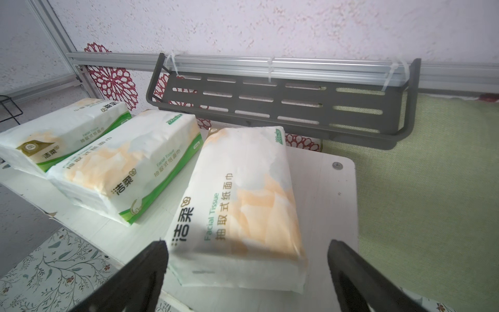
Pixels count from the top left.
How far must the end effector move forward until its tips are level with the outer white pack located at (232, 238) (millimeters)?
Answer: 8 millimeters
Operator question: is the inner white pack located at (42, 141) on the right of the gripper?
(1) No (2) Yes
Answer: (1)
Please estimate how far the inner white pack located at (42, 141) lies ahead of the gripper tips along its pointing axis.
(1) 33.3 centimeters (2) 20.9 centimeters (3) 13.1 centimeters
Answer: (3)
